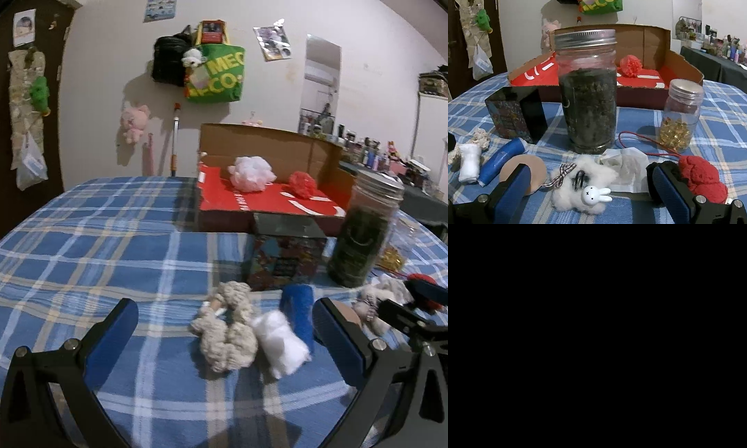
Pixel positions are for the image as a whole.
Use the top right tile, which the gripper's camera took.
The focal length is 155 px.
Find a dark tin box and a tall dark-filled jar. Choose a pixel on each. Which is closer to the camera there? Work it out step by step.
Dark tin box: pixel (515, 115), depth ≈ 16.5 cm
Tall dark-filled jar: pixel (588, 87), depth ≈ 12.8 cm
Depths: 12.8 < 16.5
Closer: tall dark-filled jar
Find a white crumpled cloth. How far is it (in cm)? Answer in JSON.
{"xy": [624, 163], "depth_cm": 13.7}
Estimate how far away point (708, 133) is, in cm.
18.0
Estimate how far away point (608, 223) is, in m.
0.104
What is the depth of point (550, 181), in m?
0.141
